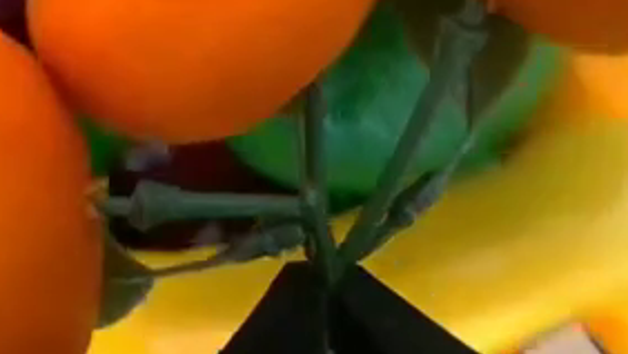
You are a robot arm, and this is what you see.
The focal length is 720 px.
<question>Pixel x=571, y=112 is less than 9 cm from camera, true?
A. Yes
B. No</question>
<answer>B</answer>
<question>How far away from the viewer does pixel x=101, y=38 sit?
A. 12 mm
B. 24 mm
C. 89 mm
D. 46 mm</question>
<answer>C</answer>
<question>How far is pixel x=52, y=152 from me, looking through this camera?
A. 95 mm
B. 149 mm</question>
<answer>A</answer>
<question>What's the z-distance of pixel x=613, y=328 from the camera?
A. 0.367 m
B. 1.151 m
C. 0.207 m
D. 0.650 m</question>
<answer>C</answer>
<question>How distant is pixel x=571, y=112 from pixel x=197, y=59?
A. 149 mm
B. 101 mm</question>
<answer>B</answer>
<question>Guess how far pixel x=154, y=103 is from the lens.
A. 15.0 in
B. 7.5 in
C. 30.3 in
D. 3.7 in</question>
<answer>D</answer>
